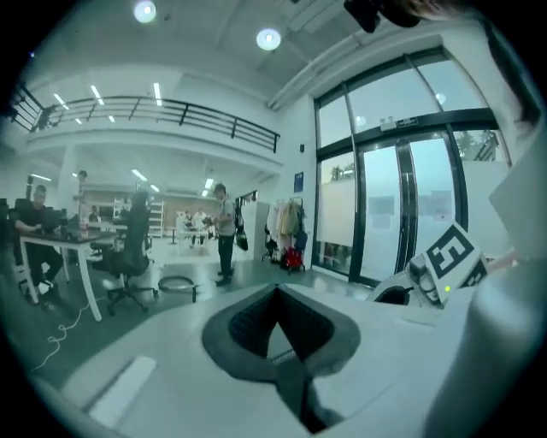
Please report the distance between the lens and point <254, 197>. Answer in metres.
4.91 m or so.
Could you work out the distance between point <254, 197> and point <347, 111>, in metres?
About 3.95 m, straight-line.
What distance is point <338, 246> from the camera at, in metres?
2.28 m or so.
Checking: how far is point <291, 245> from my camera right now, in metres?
It's about 2.55 m away.
